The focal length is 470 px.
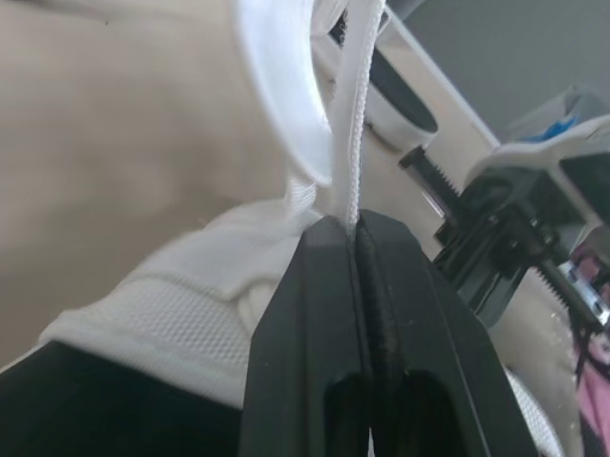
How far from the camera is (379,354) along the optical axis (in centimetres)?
6.2

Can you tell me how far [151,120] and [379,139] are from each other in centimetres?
22.6

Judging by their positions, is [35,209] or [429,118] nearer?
[35,209]

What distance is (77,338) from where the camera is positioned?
3.74 inches

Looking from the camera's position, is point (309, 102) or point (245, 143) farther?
point (245, 143)

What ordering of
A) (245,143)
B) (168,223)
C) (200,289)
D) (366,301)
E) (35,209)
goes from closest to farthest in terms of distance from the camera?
(366,301)
(200,289)
(35,209)
(168,223)
(245,143)

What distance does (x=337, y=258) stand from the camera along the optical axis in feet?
0.243

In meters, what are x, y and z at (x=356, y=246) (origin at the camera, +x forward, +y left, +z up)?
(0.081, -0.009, -0.003)

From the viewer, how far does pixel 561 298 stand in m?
0.224

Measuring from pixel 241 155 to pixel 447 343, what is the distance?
17.4 centimetres

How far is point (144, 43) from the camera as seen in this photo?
0.218 meters

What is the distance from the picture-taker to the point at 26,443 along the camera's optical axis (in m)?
0.088

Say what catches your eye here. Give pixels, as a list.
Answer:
- white strap (360, 104)

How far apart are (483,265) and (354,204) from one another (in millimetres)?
137

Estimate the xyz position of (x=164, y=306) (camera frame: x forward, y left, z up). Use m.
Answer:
(0.099, 0.029, -0.016)

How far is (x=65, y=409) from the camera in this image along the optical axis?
0.092m

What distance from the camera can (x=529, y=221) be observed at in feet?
0.676
